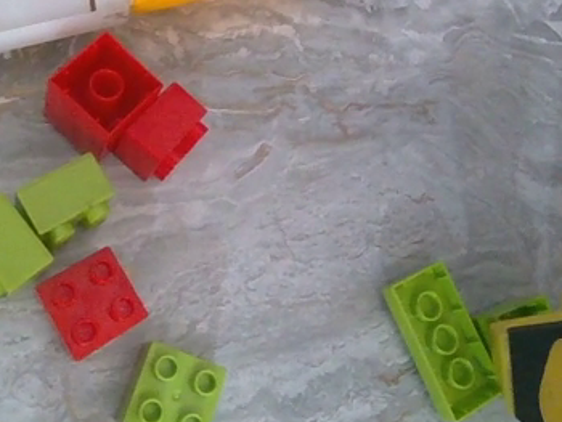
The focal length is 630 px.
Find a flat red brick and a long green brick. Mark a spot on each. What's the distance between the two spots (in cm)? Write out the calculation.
Flat red brick: at (92, 302), depth ≈ 23.5 cm
Long green brick: at (440, 340), depth ≈ 28.4 cm
Offset across the image ≈ 15.1 cm
Depth offset = 28.4 − 23.5 = 4.9 cm
Distance = √(offset across the image² + depth offset²) = √(15.1² + 4.9²) = 15.9 cm
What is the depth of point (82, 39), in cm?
29.0
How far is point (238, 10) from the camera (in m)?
0.320
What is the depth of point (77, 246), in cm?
25.9
